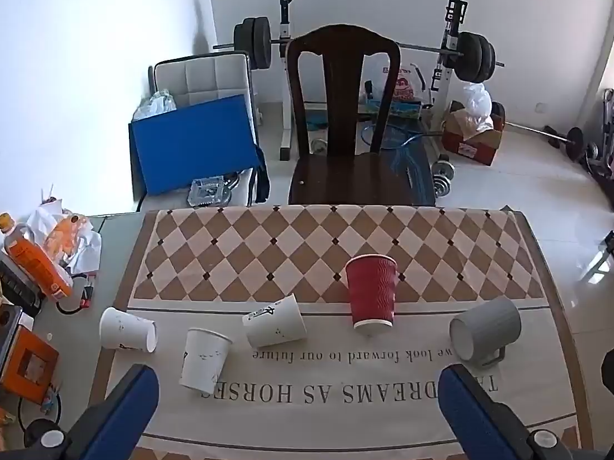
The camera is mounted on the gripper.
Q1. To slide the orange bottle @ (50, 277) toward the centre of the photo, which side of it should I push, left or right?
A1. left

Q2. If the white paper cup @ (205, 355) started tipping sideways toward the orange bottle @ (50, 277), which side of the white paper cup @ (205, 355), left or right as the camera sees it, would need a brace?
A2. left

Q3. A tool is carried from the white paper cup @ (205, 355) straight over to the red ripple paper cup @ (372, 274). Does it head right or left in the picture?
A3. right

